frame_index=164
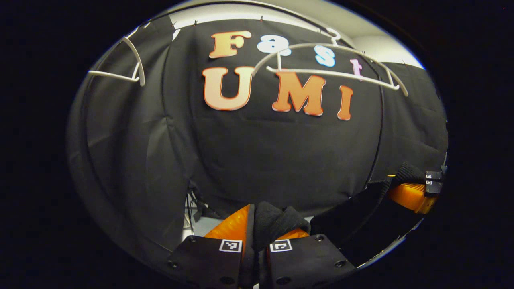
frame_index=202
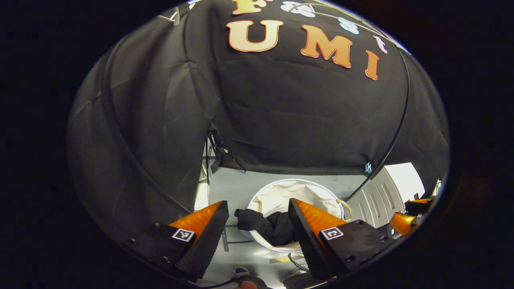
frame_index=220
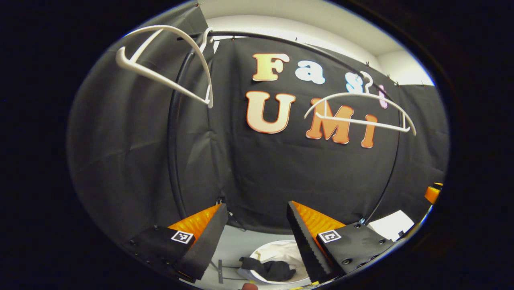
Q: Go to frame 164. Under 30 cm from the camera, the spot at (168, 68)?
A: no
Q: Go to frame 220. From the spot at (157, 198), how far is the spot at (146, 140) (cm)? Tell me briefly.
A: About 33.9 cm.
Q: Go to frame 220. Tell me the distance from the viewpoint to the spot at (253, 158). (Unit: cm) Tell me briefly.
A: The spot at (253, 158) sits about 94.3 cm away.
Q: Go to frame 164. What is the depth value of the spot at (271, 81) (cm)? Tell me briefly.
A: I'd say 68.5 cm.
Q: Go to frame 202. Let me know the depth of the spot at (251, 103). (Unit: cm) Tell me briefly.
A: It's 79.1 cm away.
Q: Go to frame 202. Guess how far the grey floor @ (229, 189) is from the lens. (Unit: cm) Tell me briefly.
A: Looks like 96.4 cm.
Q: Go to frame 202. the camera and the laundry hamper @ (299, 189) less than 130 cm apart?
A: yes
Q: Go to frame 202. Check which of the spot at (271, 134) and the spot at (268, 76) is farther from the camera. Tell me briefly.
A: The spot at (271, 134), I'd say.
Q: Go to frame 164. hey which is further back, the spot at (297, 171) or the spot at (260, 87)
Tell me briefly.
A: the spot at (297, 171)
